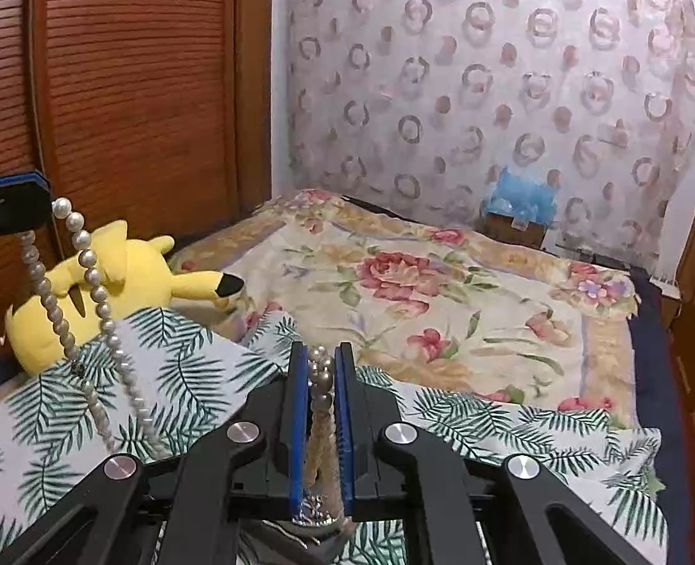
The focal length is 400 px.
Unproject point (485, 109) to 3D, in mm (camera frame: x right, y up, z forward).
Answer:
(699, 845, 1751)

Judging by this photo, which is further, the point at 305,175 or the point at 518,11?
the point at 305,175

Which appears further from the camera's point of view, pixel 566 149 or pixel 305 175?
pixel 305 175

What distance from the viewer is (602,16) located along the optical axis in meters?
1.241

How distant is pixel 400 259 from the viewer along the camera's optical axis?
4.113ft

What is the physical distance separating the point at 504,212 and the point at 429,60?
850mm

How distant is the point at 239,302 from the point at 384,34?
5.322 ft

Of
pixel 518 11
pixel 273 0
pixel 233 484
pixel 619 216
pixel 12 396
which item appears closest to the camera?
pixel 233 484

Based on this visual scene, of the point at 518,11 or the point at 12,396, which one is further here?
the point at 518,11

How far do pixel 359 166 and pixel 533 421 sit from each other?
1.825 meters

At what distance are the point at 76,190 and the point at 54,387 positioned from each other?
27.15 inches

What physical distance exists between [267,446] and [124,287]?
75.4 centimetres

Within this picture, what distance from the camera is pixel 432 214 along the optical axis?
213.0cm

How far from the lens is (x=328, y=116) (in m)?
2.119

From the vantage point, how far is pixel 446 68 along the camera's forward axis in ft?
5.662

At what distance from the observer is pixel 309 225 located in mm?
1373

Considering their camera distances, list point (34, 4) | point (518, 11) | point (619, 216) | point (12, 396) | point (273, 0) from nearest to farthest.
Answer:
point (12, 396), point (34, 4), point (518, 11), point (619, 216), point (273, 0)

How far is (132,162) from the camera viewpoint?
96.6cm

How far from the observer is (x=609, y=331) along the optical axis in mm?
950

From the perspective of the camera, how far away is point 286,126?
7.462 feet

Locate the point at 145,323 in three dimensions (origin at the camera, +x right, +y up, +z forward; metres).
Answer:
(-0.265, -0.058, 0.475)

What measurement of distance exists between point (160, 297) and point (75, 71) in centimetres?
61.3

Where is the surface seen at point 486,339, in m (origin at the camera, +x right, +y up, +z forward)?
(0.344, -0.142, 0.930)
